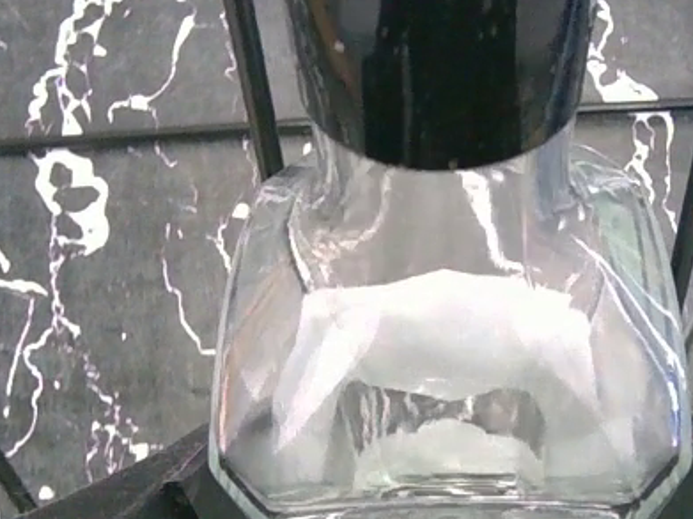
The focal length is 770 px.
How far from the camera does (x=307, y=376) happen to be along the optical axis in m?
0.096

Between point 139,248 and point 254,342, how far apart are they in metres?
0.216

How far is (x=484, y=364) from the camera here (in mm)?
94

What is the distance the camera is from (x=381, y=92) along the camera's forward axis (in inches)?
2.77

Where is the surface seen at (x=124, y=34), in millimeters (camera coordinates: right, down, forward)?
(-83, -86, 316)

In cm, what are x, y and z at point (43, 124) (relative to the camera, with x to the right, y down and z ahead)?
(-11.2, -5.0, 31.5)

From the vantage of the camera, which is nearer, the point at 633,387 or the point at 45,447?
the point at 633,387

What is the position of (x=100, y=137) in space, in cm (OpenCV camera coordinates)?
(-9.1, -4.5, 31.1)

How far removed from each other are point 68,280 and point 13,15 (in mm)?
105

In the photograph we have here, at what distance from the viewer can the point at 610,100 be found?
0.294 meters

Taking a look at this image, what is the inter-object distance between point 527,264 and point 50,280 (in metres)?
0.251

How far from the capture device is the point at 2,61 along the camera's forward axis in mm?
320

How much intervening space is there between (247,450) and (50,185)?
0.238 m

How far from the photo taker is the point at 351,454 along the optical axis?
3.90 inches

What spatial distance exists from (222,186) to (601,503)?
22.9cm

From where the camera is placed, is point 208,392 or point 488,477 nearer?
point 488,477

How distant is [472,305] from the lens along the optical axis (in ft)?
0.301

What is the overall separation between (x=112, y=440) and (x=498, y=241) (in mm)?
241

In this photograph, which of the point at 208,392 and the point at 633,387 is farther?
the point at 208,392

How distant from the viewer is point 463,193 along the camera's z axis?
0.082 m

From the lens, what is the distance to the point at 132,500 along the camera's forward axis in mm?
94
